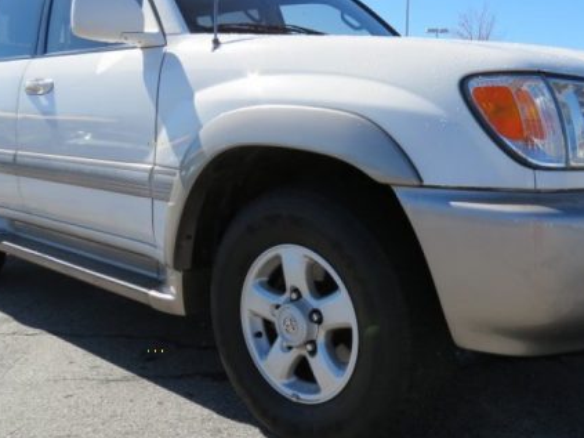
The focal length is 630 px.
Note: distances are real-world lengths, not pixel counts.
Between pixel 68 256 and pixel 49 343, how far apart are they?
1.72 ft

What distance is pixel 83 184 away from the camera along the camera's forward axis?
2.84 meters

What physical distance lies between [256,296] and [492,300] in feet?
2.76

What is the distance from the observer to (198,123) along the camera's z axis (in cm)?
227

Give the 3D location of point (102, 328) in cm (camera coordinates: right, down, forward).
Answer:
(-102, 59, 349)

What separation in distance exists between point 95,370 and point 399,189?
5.93 ft

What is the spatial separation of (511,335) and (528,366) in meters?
1.25

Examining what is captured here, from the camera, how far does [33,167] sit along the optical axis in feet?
10.4

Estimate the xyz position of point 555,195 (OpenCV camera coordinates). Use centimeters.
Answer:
(70, -6, 165)

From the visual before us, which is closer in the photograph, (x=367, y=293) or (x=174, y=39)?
(x=367, y=293)

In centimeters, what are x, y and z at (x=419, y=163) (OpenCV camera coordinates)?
(35, -15, 174)

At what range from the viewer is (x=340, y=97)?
1.87m

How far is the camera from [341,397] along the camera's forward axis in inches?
78.9

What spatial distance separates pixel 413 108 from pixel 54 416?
1.78 meters

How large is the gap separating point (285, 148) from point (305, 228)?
0.91 ft

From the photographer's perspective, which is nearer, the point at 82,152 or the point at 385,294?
the point at 385,294

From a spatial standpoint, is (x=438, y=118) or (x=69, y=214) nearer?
(x=438, y=118)

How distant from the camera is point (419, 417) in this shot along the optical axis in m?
2.13

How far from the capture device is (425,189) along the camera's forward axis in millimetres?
1732

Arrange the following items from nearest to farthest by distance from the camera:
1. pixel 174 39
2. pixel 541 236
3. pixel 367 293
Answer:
pixel 541 236
pixel 367 293
pixel 174 39

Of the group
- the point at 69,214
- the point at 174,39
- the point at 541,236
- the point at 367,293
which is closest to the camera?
the point at 541,236

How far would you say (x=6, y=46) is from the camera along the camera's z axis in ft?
12.0

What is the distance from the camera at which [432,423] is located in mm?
2325
